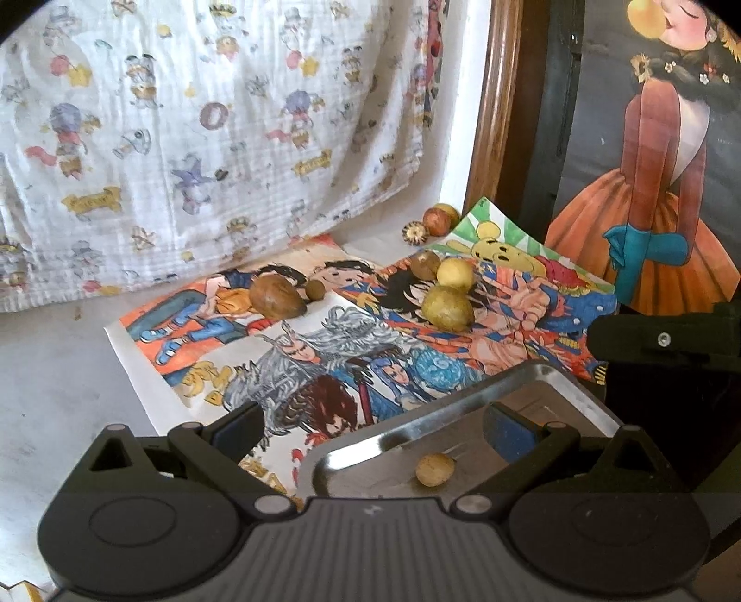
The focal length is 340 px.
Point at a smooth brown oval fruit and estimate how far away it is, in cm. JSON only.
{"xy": [273, 295], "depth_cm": 37.6}
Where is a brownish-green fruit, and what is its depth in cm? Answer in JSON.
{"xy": [446, 308], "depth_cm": 39.5}
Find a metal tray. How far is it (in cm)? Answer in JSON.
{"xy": [374, 460], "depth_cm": 25.6}
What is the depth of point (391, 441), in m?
0.27
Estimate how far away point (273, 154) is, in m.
0.40
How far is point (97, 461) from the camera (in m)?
0.06
